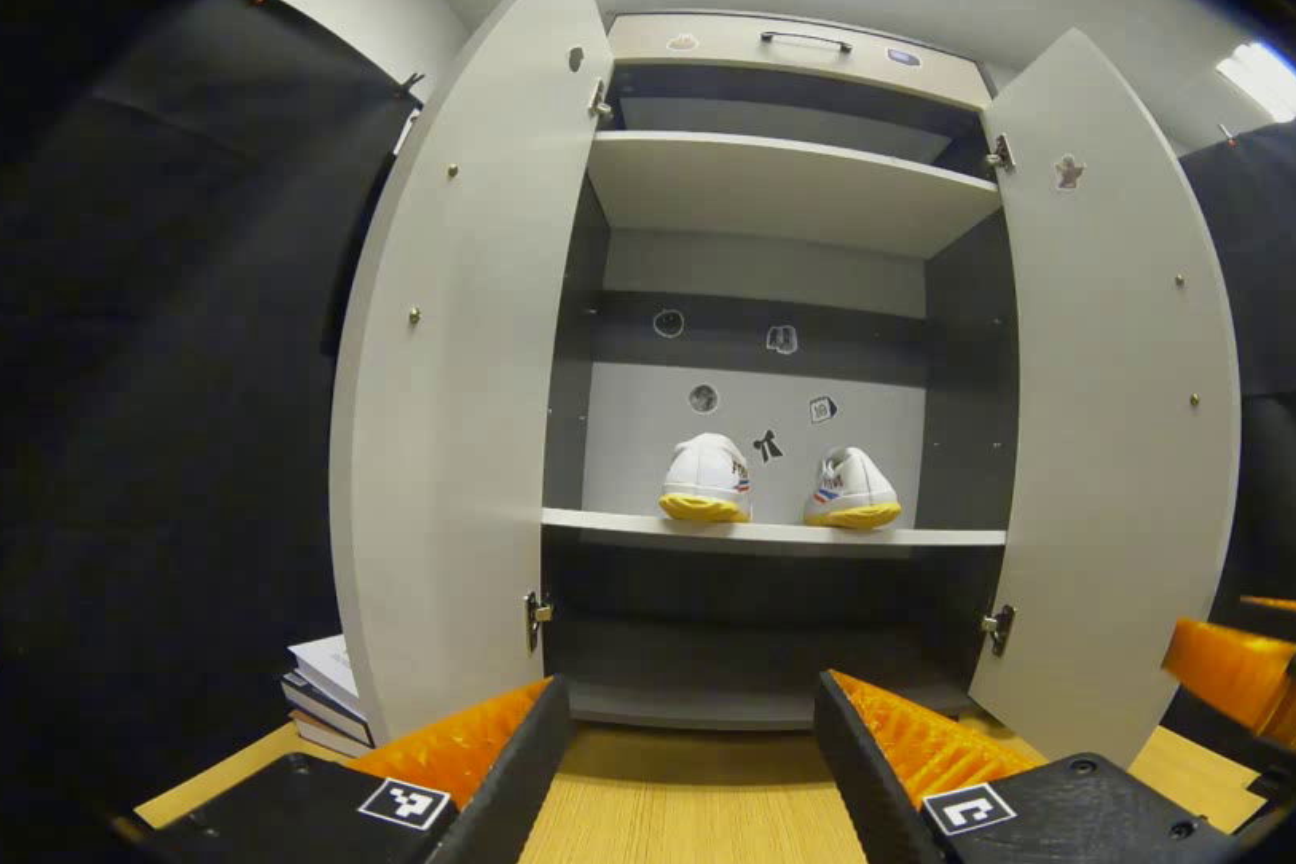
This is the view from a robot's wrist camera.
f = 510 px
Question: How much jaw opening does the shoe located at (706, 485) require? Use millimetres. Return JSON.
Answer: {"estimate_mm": 67}

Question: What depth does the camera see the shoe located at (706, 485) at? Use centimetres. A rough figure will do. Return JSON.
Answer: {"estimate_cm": 39}

